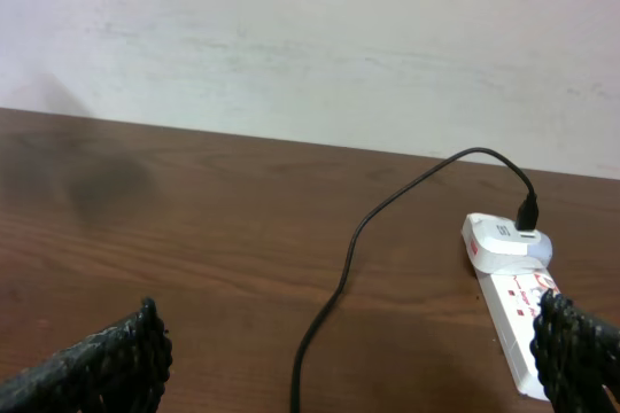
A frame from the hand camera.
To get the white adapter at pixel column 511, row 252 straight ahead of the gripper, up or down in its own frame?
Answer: Down
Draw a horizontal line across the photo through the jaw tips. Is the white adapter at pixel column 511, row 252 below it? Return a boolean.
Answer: False
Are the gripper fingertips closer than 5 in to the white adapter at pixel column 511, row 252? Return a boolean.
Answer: False
